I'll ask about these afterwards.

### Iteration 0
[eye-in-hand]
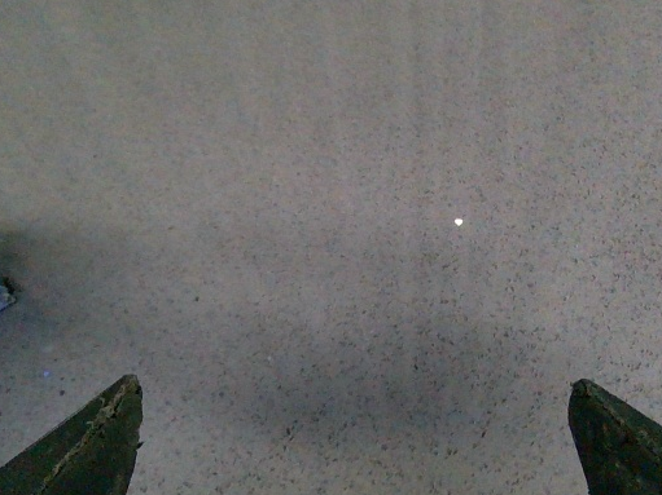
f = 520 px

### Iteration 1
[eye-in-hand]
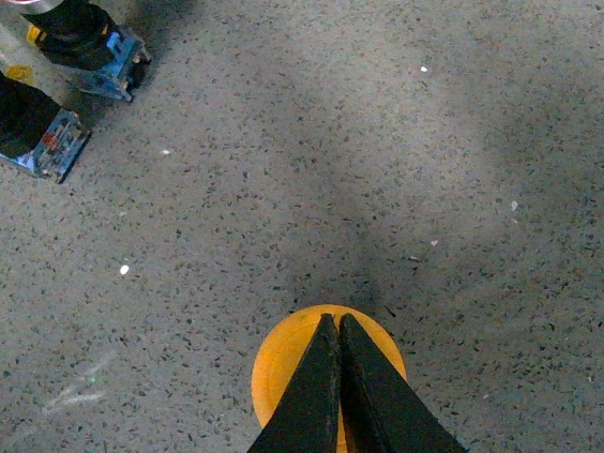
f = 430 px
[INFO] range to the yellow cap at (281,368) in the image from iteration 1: 10.3 centimetres
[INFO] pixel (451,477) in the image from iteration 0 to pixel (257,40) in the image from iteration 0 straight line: 42.0 centimetres
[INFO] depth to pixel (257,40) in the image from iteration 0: 49.8 centimetres
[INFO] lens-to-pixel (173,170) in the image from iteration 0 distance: 40.3 centimetres
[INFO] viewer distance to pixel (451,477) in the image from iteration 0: 23.9 centimetres
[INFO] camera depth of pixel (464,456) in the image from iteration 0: 24.4 centimetres
